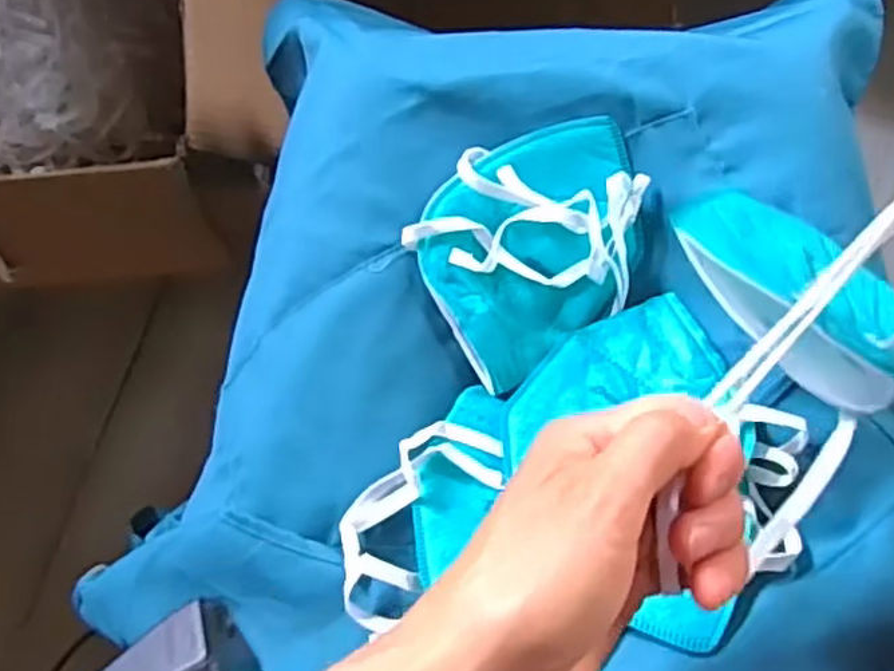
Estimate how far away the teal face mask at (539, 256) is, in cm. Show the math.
Edge pixels: (439, 311), (650, 177)
Actual size ≈ 12.4 cm
Size in the image = √((650 - 439)² + (311 - 177)²) = 250 px
Focal length ≈ 870 px
Depth = focal length × actual size / size in the image = 870 × 12.4 / 250 = 43.2 cm
